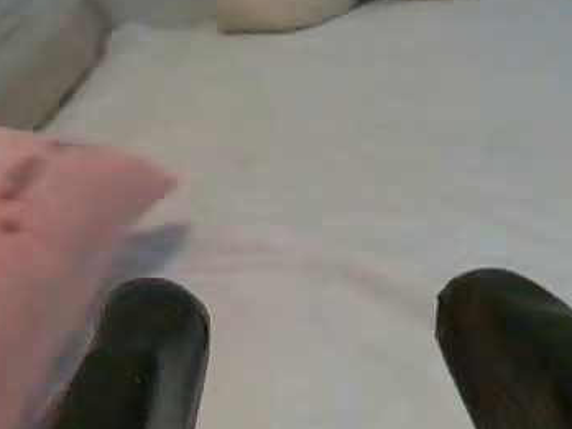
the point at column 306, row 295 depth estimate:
43.4 centimeters.
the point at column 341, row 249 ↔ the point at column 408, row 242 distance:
4.7 centimeters.
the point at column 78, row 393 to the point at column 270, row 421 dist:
28.5 centimeters.
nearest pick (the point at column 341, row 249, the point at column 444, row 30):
The point at column 341, row 249.
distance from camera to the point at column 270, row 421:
33.9 centimeters.
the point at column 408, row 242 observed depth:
47.3 centimeters.
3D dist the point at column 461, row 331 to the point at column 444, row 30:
85.4 centimeters.
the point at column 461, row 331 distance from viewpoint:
10.0 centimeters.
